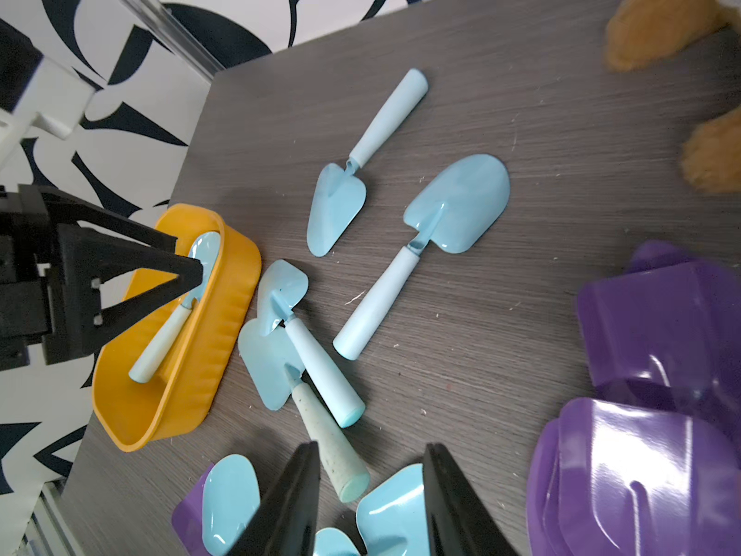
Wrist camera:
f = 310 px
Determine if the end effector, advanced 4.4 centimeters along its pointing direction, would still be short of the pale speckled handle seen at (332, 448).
yes
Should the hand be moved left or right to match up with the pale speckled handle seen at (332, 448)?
left
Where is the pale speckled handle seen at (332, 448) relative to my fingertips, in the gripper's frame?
left: 3.4 centimeters / down: 12.2 centimeters / forward: 9.4 centimeters
